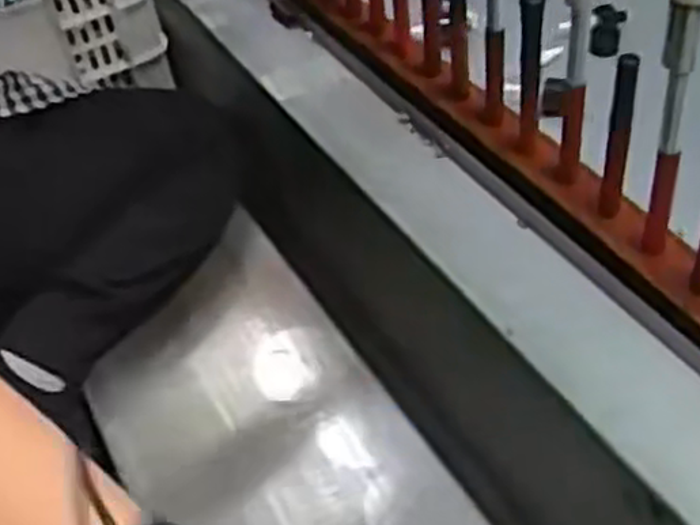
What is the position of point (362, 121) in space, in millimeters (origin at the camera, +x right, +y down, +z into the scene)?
(12, -137, 914)

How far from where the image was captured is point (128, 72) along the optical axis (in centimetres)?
118.6

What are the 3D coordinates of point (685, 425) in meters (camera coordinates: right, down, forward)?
(0.218, 0.106, 0.601)

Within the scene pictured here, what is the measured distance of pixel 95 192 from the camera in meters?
0.96

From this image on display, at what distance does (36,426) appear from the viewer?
32.8 cm

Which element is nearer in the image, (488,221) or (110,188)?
(488,221)

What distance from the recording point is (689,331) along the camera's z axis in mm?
641

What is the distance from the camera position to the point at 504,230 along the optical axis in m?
0.77

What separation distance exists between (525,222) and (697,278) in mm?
153

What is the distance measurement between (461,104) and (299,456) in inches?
14.16

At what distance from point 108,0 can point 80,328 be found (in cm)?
42.6

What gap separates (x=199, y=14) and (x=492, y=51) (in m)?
0.43

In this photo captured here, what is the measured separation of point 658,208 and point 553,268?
0.09 metres

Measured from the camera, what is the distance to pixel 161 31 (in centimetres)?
119.3

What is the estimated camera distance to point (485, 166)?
2.661 feet

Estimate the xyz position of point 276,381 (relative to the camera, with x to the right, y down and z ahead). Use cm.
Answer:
(-7.1, 11.6, 91.0)

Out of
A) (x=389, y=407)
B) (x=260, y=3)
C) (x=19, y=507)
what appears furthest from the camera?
(x=260, y=3)

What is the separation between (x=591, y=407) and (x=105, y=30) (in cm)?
78.7

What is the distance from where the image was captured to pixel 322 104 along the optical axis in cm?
94.4

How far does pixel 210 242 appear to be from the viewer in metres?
1.03

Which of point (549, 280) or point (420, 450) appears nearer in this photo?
point (549, 280)

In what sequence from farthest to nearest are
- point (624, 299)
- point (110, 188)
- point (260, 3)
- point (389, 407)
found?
point (260, 3) > point (110, 188) > point (389, 407) > point (624, 299)
